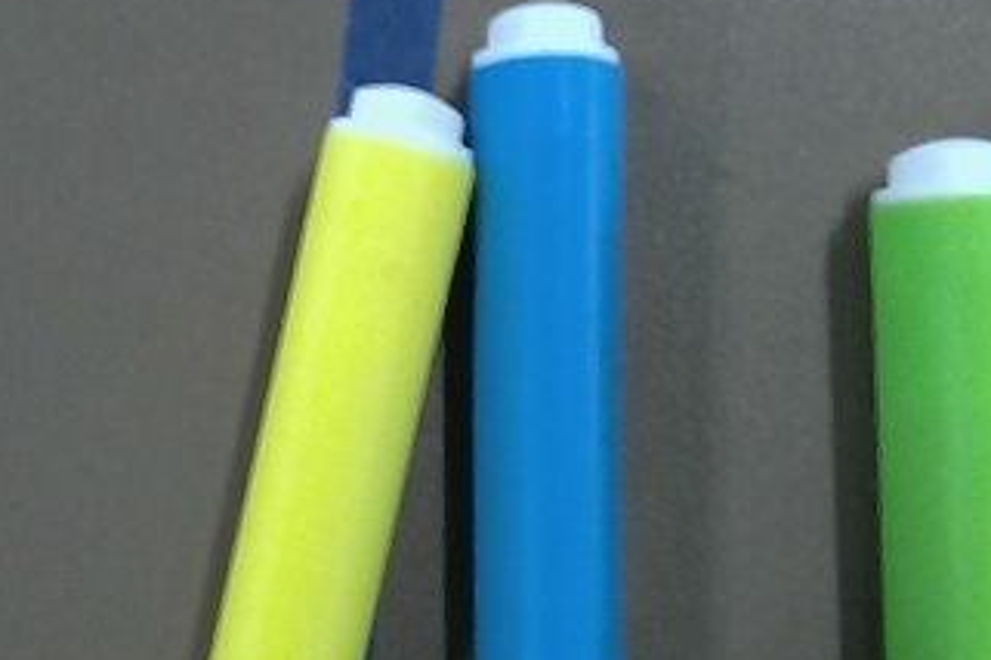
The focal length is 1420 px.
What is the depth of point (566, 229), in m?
0.14
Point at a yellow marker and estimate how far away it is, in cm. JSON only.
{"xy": [390, 186], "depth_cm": 13.6}
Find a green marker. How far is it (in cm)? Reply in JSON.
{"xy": [955, 217], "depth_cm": 13.5}
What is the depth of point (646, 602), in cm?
15.0
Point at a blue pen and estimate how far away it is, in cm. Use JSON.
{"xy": [541, 72], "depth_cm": 13.6}
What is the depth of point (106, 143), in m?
0.15
